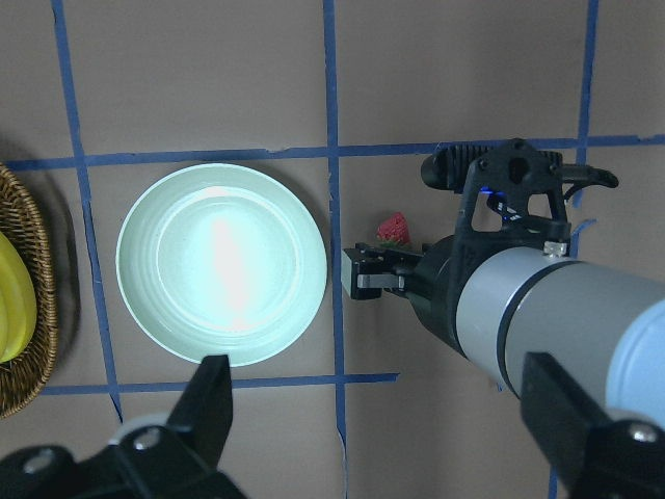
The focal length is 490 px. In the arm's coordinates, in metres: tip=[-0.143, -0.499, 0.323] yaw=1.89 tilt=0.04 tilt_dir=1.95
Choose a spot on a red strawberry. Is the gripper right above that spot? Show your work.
Red strawberry: at (393, 231)
Going straight down, the gripper lands at: (346, 221)
Gap right in the image ≈ 0.045 m
Gap up in the image ≈ -0.008 m
Image right, in the arm's axes = (cos(yaw), sin(yaw)) = (cos(1.89), sin(1.89)) = (-0.314, 0.949)
Image up, in the arm's axes = (-sin(yaw), cos(yaw)) = (-0.949, -0.314)
Move = gap right * image right + gap up * image up = 0.045 * (-0.314, 0.949) + (-0.008) * (-0.949, -0.314) = (-0.007, 0.045) m
Goal = tip + move = (-0.143, -0.499) + (-0.007, 0.045) = (-0.150, -0.454) m
Distance to move = sqrt((-0.007)^2 + 0.045^2) = 0.046 m
Lined up (within 0.02 m)? 0.046 >= 0.02, so no
